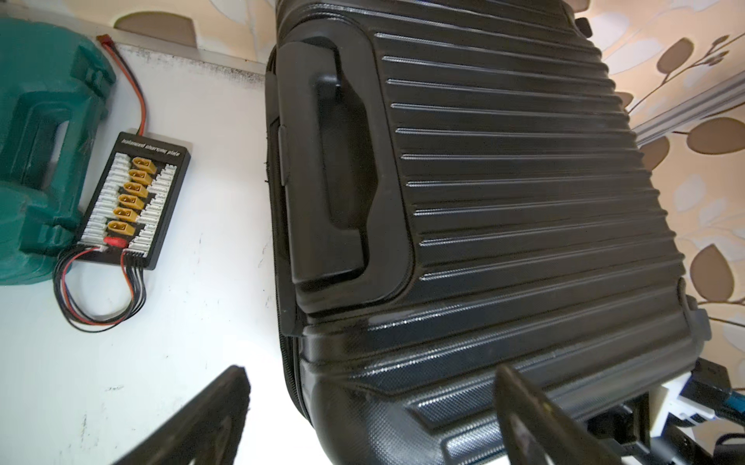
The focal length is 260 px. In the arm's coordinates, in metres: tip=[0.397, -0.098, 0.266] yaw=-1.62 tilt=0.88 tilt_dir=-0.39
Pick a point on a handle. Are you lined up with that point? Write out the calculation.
Handle: pixel (327, 254)
Spot straight below the gripper: (339, 364)
Error right in the image ≈ -0.010 m
Error up in the image ≈ 0.055 m
Image right, in the arm's axes = (cos(yaw), sin(yaw)) = (cos(-1.62), sin(-1.62)) = (-0.049, -0.999)
Image up, in the arm's axes = (-sin(yaw), cos(yaw)) = (0.999, -0.049)
Move = error right × image right + error up × image up = -0.010 × (-0.049, -0.999) + 0.055 × (0.999, -0.049) = (0.055, 0.007) m
Target = tip + move = (0.397, -0.098) + (0.055, 0.007) = (0.452, -0.091) m
Distance to move = √(0.055² + 0.007²) = 0.055 m
Lined up (within 0.02 m)? 0.055 ≥ 0.02, so no
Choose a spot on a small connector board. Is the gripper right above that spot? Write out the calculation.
Small connector board: pixel (133, 202)
Spot straight below the gripper: (339, 364)
Error right in the image ≈ -0.185 m
Error up in the image ≈ 0.138 m
Image right, in the arm's axes = (cos(yaw), sin(yaw)) = (cos(-1.62), sin(-1.62)) = (-0.049, -0.999)
Image up, in the arm's axes = (-sin(yaw), cos(yaw)) = (0.999, -0.049)
Move = error right × image right + error up × image up = -0.185 × (-0.049, -0.999) + 0.138 × (0.999, -0.049) = (0.147, 0.178) m
Target = tip + move = (0.397, -0.098) + (0.147, 0.178) = (0.544, 0.080) m
Distance to move = √(0.147² + 0.178²) = 0.231 m
Lined up (within 0.02 m)? 0.231 ≥ 0.02, so no
